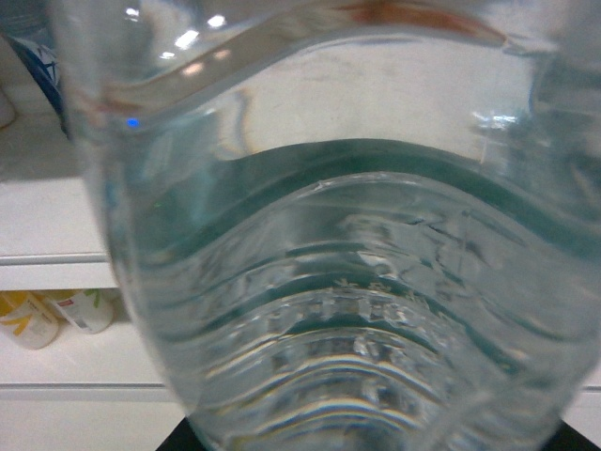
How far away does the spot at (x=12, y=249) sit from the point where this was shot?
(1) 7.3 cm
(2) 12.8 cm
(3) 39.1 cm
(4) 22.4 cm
(3) 39.1 cm
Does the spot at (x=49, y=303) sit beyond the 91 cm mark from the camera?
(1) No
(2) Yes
(1) No
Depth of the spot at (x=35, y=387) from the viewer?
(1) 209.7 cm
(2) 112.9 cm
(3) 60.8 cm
(3) 60.8 cm
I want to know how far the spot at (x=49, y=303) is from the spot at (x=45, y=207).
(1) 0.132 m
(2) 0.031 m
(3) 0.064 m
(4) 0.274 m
(4) 0.274 m
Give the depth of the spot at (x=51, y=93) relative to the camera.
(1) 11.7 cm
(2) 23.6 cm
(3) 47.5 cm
(3) 47.5 cm
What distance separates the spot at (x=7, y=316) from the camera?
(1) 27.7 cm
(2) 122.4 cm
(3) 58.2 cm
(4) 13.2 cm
(3) 58.2 cm
